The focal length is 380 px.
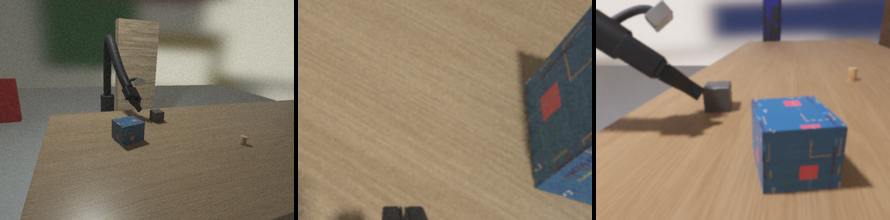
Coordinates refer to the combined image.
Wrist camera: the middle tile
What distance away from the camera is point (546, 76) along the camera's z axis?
25.9cm

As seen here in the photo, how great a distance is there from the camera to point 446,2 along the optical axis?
31.5 cm

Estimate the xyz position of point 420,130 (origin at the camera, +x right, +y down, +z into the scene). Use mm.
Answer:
(-15, 12, 223)

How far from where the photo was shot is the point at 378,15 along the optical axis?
0.274 metres

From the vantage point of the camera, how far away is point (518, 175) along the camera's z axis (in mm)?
231

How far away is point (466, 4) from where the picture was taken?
1.063 feet

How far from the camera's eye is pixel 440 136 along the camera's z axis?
226mm

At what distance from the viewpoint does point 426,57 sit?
265mm

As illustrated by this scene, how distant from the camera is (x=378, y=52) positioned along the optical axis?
0.819ft

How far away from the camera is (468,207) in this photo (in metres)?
0.204
